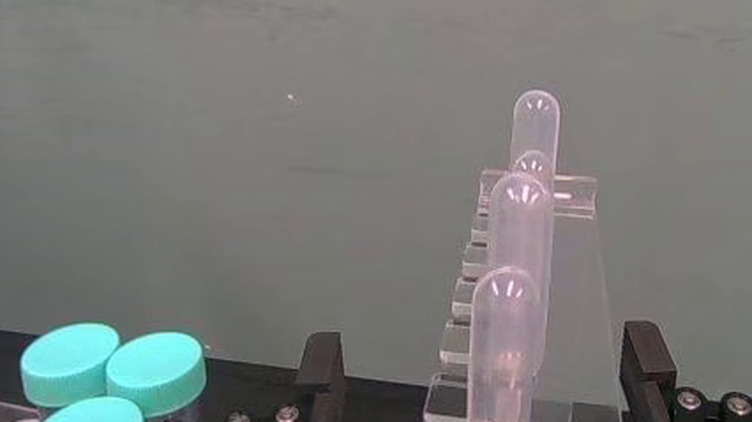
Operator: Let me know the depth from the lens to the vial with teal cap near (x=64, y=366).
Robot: About 253 mm.
